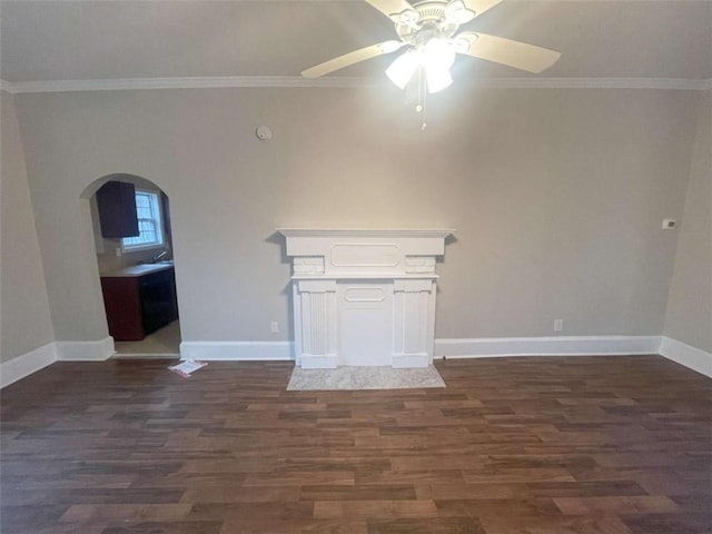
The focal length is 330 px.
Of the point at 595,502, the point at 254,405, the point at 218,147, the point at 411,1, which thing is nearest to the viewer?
the point at 595,502

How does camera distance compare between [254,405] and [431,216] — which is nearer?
[254,405]

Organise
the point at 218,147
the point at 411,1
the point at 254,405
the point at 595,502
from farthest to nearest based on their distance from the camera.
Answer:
the point at 218,147, the point at 254,405, the point at 411,1, the point at 595,502

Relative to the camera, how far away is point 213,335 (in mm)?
3365

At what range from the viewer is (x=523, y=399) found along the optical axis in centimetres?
266

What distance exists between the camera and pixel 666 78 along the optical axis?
2.98 meters

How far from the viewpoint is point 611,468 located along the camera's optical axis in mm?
1958

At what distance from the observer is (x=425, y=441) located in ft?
7.17

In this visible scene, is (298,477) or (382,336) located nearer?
(298,477)

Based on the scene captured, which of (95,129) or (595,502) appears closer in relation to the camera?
(595,502)

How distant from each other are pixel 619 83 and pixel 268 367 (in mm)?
4178

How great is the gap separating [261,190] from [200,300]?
126 cm

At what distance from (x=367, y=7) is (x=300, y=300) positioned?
7.56ft

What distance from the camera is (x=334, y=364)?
3.20 metres

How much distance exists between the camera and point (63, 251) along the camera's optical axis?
10.7ft

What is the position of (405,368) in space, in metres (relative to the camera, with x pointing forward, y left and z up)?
(3.18, -0.47, -0.97)

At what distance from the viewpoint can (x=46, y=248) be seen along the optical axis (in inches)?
127

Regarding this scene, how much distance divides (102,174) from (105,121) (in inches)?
18.5

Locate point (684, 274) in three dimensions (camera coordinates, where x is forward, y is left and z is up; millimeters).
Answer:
(3273, -3233, -71)

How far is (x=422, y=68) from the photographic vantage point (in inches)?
79.3

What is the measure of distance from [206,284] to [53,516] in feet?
6.40

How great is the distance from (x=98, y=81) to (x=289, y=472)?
3547mm

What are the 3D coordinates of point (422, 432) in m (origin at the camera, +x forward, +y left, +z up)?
(2.27, -0.45, -1.13)
